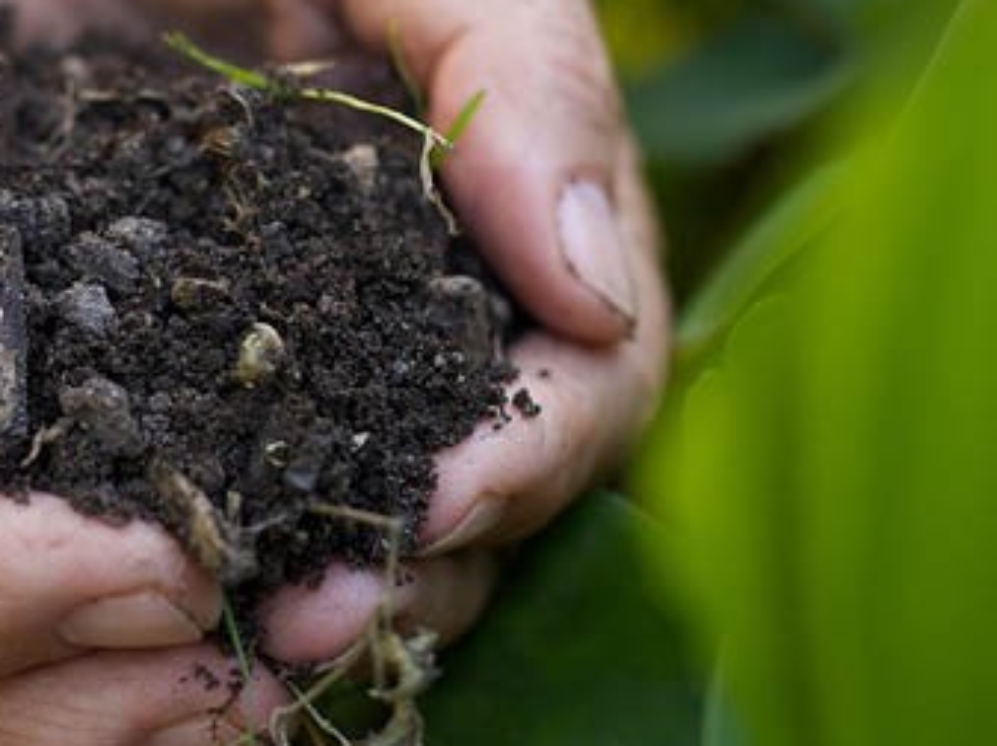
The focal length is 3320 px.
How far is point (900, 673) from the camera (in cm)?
29.5
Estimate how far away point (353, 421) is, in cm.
38.3
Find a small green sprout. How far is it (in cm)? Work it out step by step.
Pixel: (344, 99)
Edge pixels: (167, 34), (454, 152)
Size in pixels = sqrt((454 - 167)^2 + (152 - 34)^2) = 310 px
Real size ≈ 3.9 cm
Distance from the camera = focal length * real size / size in pixels = 3320 * 3.9 / 310 = 41.8 cm
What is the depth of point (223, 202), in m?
0.401
